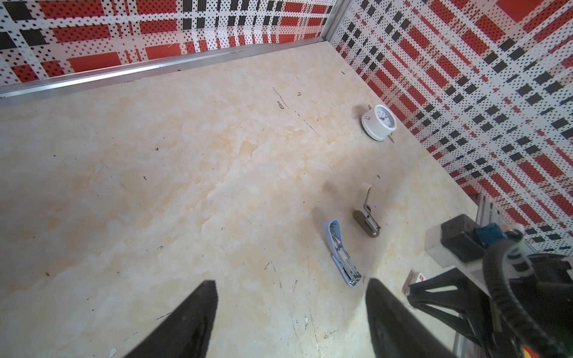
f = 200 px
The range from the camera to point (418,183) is 55.0 cm.
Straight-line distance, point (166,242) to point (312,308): 22.4 cm.
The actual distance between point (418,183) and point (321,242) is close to 36.5 cm.
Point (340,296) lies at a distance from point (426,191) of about 38.9 cm.
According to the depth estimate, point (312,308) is 30.1 cm from the camera.
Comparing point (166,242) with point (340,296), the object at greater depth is point (340,296).
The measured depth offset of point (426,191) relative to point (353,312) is 22.5 cm.
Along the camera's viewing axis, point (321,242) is 35.5 cm out.
